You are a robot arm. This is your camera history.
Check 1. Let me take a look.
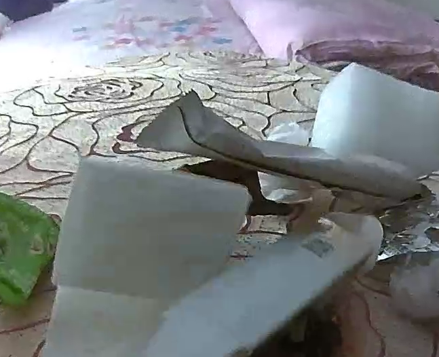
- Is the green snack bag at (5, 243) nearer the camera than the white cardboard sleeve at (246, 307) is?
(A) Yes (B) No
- (B) No
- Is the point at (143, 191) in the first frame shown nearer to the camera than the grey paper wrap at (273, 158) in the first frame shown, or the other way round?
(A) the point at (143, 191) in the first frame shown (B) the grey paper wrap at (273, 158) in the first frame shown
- (A) the point at (143, 191) in the first frame shown
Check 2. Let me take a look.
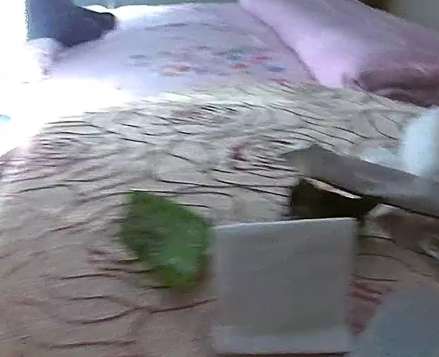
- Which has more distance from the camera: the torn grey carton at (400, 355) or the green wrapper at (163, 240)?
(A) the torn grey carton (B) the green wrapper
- (B) the green wrapper
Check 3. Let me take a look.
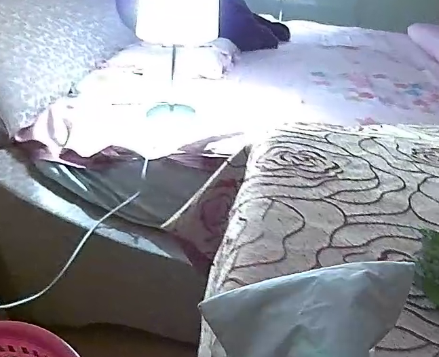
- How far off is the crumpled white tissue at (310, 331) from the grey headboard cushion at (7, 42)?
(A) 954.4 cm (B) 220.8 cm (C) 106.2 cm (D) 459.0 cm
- (C) 106.2 cm
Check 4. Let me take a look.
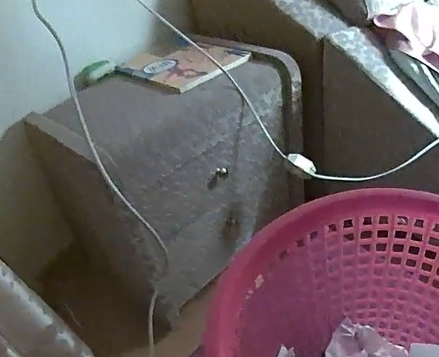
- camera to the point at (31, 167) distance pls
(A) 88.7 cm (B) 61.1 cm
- (A) 88.7 cm
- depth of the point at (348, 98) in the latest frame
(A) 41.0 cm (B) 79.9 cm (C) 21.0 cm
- (B) 79.9 cm
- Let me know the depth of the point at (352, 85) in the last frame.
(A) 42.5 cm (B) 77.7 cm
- (B) 77.7 cm
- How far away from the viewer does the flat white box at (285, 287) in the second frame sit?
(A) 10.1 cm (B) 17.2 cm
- (B) 17.2 cm
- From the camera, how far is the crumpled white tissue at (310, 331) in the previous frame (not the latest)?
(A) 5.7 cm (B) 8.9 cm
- (B) 8.9 cm
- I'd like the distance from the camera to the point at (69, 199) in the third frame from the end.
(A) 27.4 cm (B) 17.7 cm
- (A) 27.4 cm
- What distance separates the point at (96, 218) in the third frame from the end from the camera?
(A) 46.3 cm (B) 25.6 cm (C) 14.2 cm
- (B) 25.6 cm
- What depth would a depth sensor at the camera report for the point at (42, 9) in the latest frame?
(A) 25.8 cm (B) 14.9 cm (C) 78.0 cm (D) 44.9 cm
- (C) 78.0 cm
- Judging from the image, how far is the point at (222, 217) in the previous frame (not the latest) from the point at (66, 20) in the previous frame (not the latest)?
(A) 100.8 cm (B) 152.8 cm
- (A) 100.8 cm
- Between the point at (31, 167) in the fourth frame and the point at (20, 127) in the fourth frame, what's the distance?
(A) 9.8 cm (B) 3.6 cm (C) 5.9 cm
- (A) 9.8 cm
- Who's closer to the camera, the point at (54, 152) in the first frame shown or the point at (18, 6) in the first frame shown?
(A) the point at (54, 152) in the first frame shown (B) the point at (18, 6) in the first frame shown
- (A) the point at (54, 152) in the first frame shown
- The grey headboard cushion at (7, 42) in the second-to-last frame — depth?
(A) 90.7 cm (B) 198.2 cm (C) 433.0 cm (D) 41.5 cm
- (A) 90.7 cm
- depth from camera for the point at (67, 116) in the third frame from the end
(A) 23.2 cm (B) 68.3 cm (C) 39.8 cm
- (C) 39.8 cm
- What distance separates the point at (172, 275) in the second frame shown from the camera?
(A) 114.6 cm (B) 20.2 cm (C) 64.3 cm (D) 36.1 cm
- (B) 20.2 cm
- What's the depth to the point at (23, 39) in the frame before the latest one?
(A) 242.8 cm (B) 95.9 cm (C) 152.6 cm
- (B) 95.9 cm
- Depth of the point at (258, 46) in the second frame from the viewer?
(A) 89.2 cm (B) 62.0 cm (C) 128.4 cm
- (C) 128.4 cm
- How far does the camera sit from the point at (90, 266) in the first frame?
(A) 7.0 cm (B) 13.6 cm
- (B) 13.6 cm
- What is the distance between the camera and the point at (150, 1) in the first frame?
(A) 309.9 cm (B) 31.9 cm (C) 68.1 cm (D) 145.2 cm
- (D) 145.2 cm
